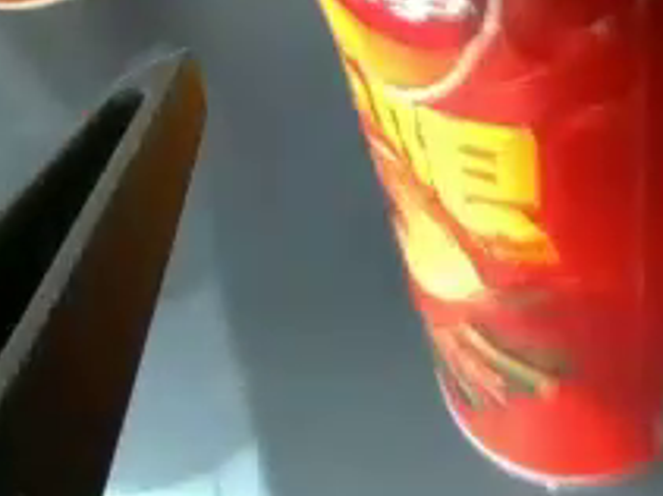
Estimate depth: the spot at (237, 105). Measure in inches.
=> Looks like 12.8 inches.
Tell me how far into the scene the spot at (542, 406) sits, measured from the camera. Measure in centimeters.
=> I'd say 20.2 centimeters.
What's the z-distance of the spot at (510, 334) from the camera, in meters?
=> Roughly 0.175 meters.
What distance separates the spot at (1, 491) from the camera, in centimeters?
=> That's 8.4 centimeters.
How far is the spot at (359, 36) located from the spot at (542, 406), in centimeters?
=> Just about 10.5 centimeters.
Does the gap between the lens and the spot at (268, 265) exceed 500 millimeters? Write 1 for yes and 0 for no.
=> 0
